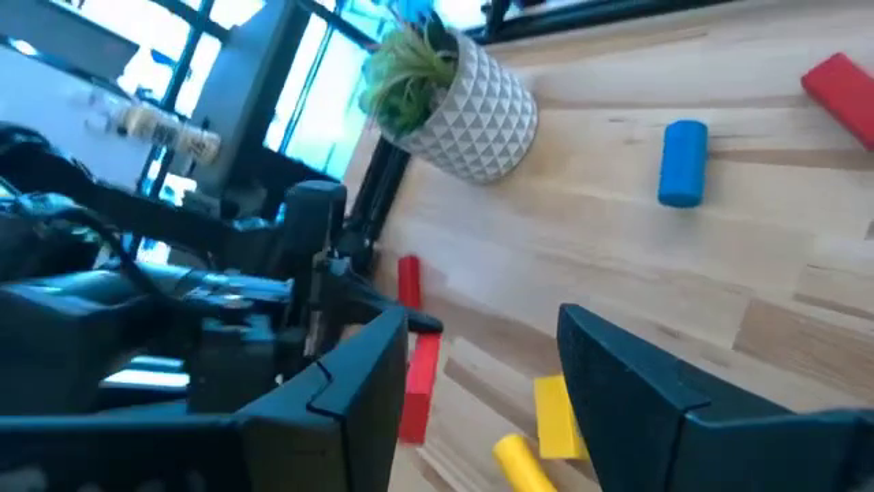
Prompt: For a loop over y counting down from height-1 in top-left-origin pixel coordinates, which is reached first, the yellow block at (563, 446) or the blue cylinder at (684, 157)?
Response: The yellow block.

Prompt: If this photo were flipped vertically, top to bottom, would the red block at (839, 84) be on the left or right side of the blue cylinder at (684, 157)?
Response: Right.

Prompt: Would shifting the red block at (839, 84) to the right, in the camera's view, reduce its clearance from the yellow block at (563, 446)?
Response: No.

